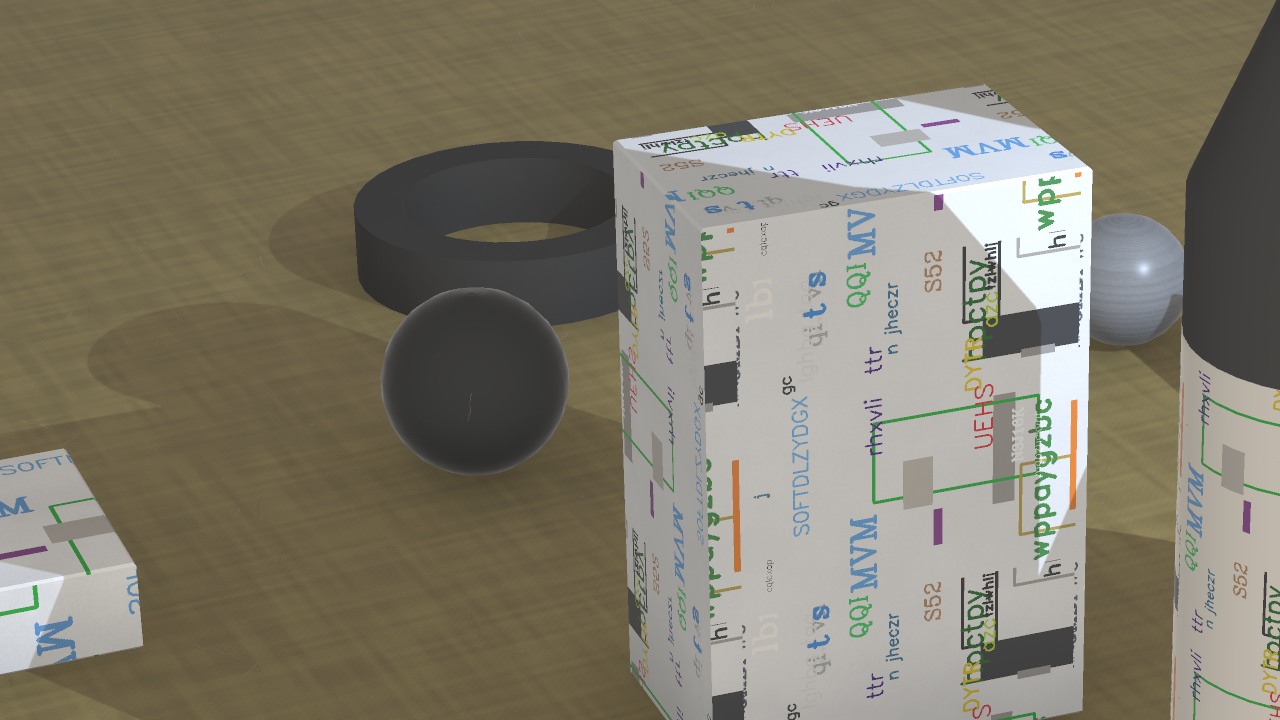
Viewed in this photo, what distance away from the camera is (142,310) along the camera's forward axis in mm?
1356

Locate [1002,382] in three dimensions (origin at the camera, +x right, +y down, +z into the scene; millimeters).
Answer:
(93, 6, 1041)

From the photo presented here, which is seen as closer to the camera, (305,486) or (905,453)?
(905,453)

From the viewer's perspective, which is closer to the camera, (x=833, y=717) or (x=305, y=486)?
(x=833, y=717)

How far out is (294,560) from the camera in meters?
1.185

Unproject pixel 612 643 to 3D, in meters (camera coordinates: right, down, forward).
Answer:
(-0.008, 0.079, 1.133)

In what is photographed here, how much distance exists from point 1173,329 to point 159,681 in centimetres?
37.7

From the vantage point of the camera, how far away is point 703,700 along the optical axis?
1056 mm

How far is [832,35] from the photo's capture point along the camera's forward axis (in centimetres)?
158.4

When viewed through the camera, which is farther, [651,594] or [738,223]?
[651,594]

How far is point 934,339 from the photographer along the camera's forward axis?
1.029 meters

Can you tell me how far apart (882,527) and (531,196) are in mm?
394

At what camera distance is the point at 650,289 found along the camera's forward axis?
1042 mm

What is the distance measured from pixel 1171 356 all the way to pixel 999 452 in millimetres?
263

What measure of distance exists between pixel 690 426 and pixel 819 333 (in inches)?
1.63

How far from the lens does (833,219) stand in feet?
3.301

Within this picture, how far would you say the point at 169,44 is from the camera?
5.237 feet

